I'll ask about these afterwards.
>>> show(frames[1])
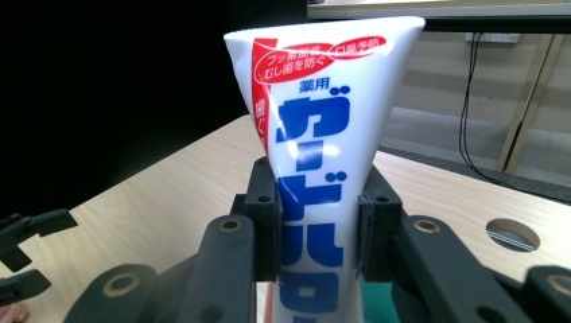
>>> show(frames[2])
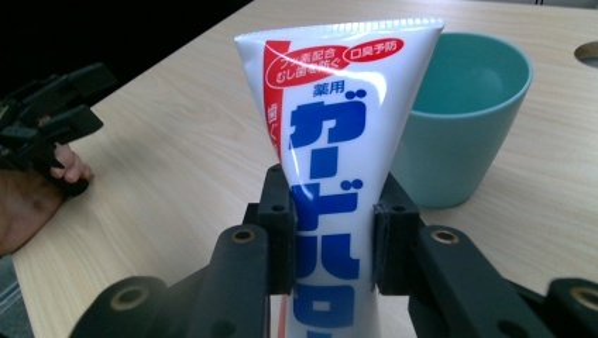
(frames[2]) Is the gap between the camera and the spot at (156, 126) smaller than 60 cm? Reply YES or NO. YES.
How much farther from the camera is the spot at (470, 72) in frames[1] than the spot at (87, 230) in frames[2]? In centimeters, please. 89 cm.
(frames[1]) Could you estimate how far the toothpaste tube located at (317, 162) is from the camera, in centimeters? 8 cm.
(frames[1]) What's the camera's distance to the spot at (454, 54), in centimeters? 121 cm.
